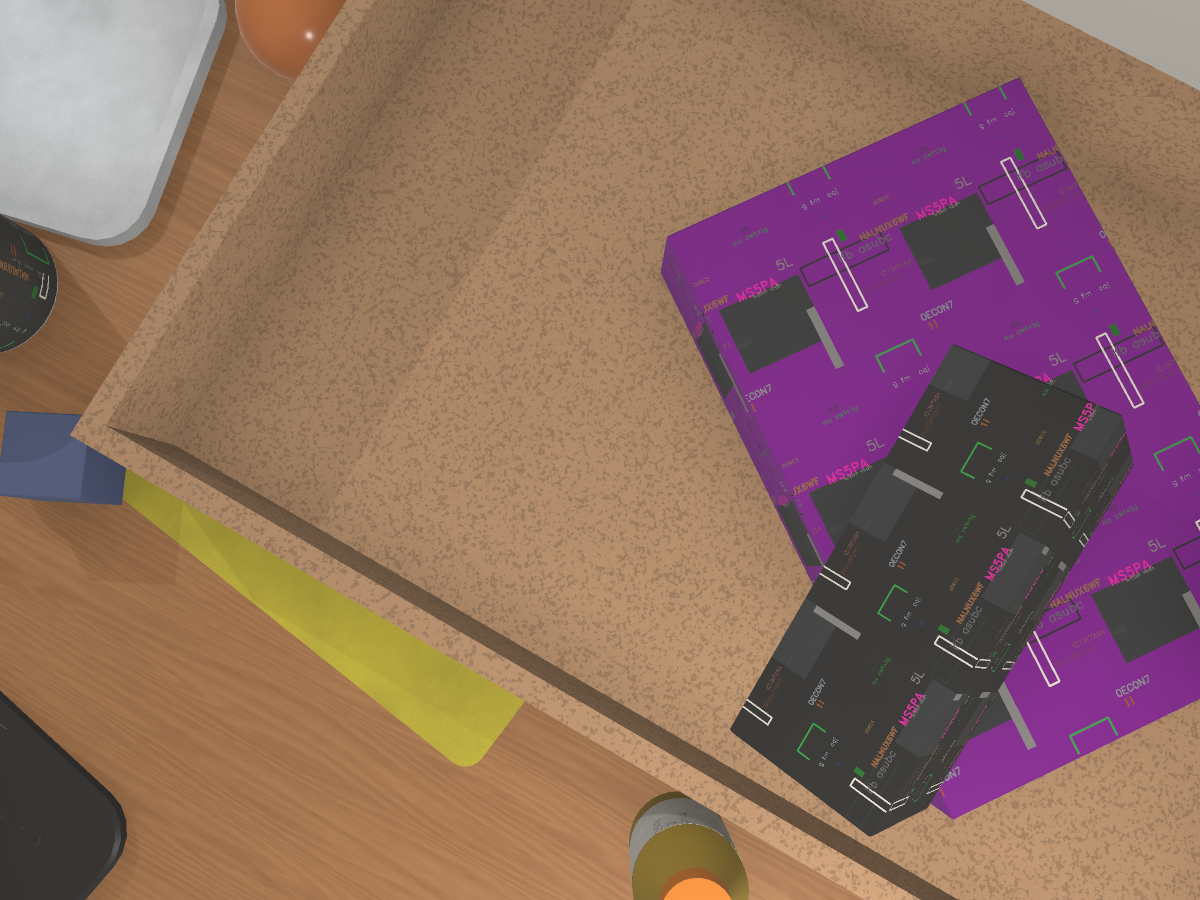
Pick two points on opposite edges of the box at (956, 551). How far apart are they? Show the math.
Real span: about 17.6 cm
Opposite edges: (815, 795), (1053, 386)
Span in the image = sqrt((1053 - 815)^2 + (795 - 386)^2) = 473 px
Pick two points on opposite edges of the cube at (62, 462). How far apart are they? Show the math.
Real span: about 4.3 cm
Opposite edges: (61, 501), (65, 414)
Span in the image = sqrt((65 - 61)^2 + (501 - 414)^2) = 87 px
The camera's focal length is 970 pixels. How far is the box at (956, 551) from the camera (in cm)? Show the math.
Depth = focal length * real span / span in the image = 970 * 17.6 / 473 = 36.1 cm
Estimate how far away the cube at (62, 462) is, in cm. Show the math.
Depth = focal length * real span / span in the image = 970 * 4.3 / 87 = 47.9 cm
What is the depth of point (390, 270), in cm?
52.2
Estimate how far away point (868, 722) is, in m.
0.362
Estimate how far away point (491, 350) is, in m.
0.516
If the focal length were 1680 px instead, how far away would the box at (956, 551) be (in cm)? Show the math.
Depth = focal length * real span / span in the image = 1680 * 17.6 / 473 = 62.5 cm
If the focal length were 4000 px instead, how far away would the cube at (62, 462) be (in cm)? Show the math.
Depth = focal length * real span / span in the image = 4000 * 4.3 / 87 = 197.7 cm
